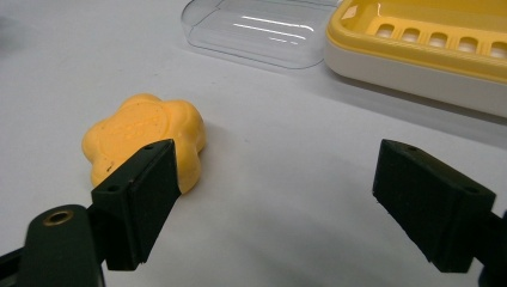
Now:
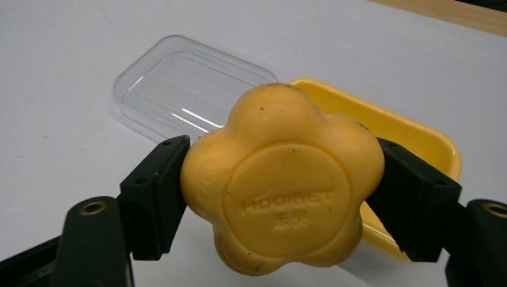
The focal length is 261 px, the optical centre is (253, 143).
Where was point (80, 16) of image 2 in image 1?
out of view
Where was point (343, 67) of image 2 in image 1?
out of view
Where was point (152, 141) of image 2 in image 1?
[223, 60]
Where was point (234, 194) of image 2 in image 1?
moved
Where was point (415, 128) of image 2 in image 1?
out of view
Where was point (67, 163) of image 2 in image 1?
[144, 85]
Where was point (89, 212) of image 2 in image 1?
on the gripper
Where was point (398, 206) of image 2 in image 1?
on the gripper
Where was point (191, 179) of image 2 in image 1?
moved
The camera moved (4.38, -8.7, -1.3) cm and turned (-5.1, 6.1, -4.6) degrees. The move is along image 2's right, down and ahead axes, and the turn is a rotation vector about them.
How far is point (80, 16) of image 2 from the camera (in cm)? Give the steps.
Same point in image 1: out of view, so can't triangulate
Depth by eye ≈ 30.3 cm
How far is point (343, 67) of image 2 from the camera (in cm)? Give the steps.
Same point in image 1: out of view, so can't triangulate
Depth by eye ≈ 25.7 cm
